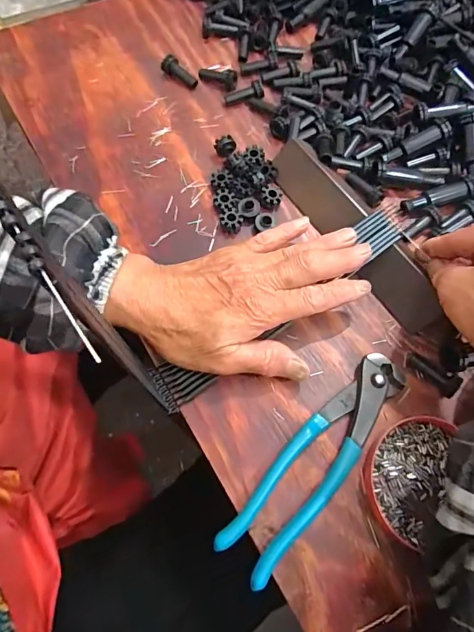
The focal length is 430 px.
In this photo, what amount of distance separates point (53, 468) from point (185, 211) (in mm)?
353

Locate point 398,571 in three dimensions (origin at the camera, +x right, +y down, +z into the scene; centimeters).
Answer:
(10.2, 15.7, 28.1)

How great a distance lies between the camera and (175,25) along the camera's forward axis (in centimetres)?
44.8

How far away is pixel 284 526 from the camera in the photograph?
0.281 m

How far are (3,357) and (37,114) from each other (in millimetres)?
265

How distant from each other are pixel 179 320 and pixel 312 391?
108mm

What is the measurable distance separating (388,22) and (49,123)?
0.367m

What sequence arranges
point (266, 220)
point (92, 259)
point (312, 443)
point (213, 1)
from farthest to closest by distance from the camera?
1. point (213, 1)
2. point (266, 220)
3. point (312, 443)
4. point (92, 259)

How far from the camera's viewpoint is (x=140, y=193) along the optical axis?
371 mm

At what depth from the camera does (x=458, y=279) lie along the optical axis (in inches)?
10.03

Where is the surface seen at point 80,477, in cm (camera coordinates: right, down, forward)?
(-18.7, 19.1, 55.7)

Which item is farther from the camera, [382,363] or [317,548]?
[382,363]

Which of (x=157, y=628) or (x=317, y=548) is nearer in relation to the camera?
(x=317, y=548)

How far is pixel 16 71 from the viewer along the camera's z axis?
413 millimetres

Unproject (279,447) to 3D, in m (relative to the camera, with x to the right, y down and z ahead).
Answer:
(0.030, 0.086, 0.299)

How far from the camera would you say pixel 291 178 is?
36.7 cm

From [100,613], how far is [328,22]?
2.052ft

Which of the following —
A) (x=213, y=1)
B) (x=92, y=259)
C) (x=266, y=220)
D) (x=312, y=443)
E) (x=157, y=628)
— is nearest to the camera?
(x=92, y=259)

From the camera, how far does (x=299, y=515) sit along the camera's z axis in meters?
0.281

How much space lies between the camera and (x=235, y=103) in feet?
1.339

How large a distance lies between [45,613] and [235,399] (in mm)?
268

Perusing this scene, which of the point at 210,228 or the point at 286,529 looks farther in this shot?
the point at 210,228

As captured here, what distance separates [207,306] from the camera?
0.288 meters
